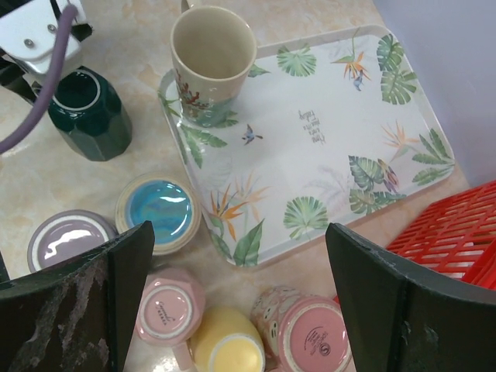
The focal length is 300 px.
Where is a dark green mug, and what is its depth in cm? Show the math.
Pixel: (87, 111)
Endpoints: (62, 136), (119, 98)
Size in the image = √((119 - 62)² + (136 - 98)²) = 69 px
Actual size ≈ 7.4 cm
Depth = focal length × actual size / size in the image = 300 × 7.4 / 69 = 32.2 cm
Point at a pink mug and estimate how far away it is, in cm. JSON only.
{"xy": [173, 298], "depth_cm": 28.7}
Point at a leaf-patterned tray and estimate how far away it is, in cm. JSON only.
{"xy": [331, 135], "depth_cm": 48.8}
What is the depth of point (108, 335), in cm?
9.9
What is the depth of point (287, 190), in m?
0.452
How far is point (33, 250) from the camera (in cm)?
29.0
